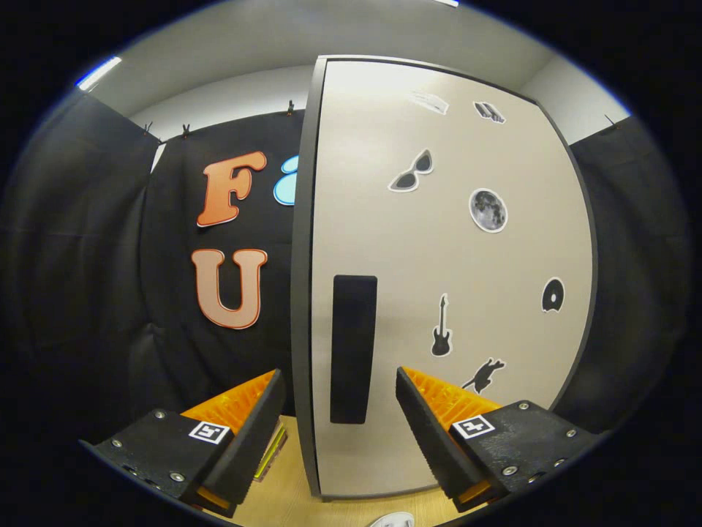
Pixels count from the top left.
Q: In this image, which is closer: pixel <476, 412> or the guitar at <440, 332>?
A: Pixel <476, 412>.
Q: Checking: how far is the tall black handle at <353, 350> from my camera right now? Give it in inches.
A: 6.6 inches.
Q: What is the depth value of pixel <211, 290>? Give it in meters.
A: 0.664 meters.
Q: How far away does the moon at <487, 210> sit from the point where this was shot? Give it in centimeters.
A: 18.9 centimeters.
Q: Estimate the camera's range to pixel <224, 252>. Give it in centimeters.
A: 67.3 centimeters.
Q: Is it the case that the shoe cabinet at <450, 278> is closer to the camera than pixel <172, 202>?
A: Yes.
